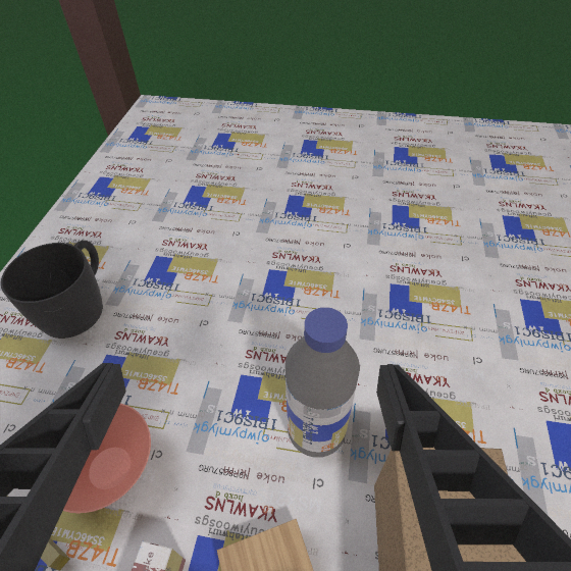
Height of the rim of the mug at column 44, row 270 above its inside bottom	7 cm
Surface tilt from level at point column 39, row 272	86°
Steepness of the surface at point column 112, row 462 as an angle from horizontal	0°
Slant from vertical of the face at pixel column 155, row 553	90°
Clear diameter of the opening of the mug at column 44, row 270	9 cm
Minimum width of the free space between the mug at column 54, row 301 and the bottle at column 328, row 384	26 cm
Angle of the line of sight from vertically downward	40°
